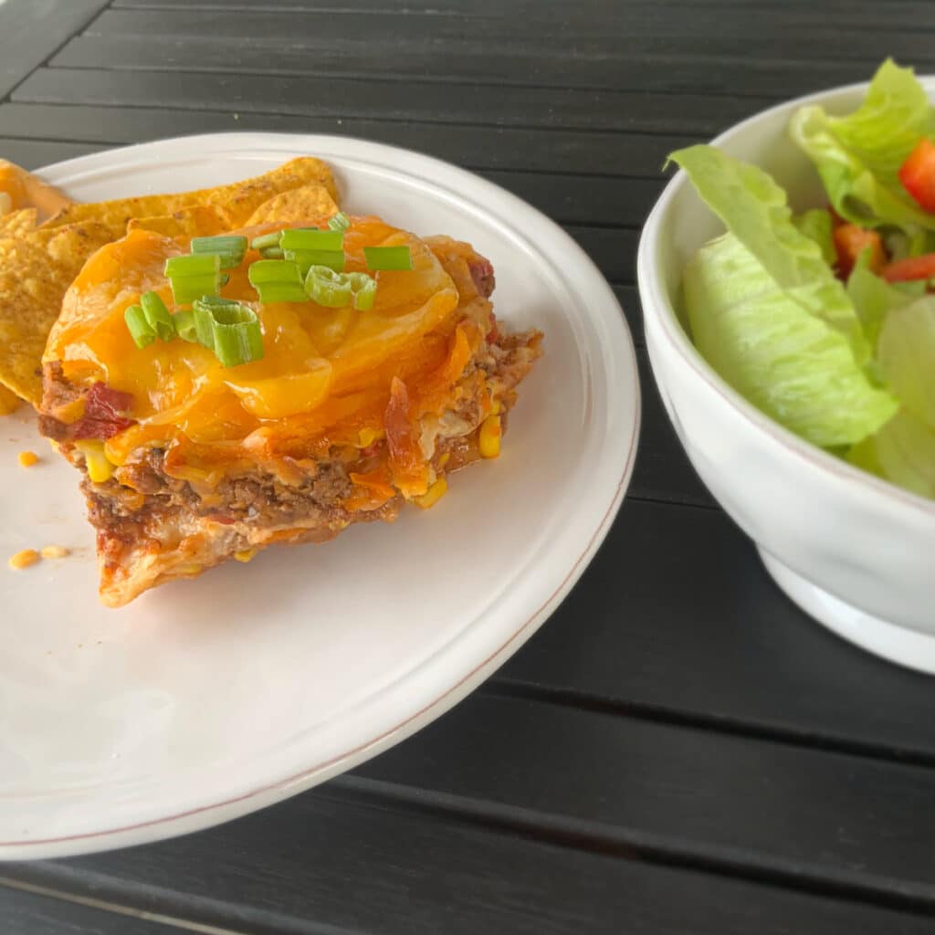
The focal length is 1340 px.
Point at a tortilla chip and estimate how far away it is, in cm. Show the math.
Pixel: (223, 195)
Edge pixels: (46, 226), (329, 176)
Span in pixels = √((329 − 46)² + (226 − 176)²) = 287 px
True span ≈ 7.5 cm
Distance from the camera = focal length × true span ÷ span in pixels = 1340 × 7.5 ÷ 287 = 35.0 cm
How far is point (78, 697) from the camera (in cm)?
26.3
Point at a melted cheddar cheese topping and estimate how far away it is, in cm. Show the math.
Pixel: (294, 367)
Edge pixels: (43, 360), (480, 338)
Span in pixels = √((480 − 43)² + (360 − 338)²) = 438 px
True span ≈ 8.8 cm
Distance from the camera = focal length × true span ÷ span in pixels = 1340 × 8.8 ÷ 438 = 26.9 cm
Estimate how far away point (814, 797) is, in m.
0.243
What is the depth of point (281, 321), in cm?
26.8
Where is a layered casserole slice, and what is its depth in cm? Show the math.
Pixel: (272, 387)
Edge pixels: (47, 435), (538, 335)
Span in pixels = √((538 − 47)² + (435 − 335)²) = 501 px
True span ≈ 10.2 cm
Distance from the camera = focal length × true span ÷ span in pixels = 1340 × 10.2 ÷ 501 = 27.3 cm
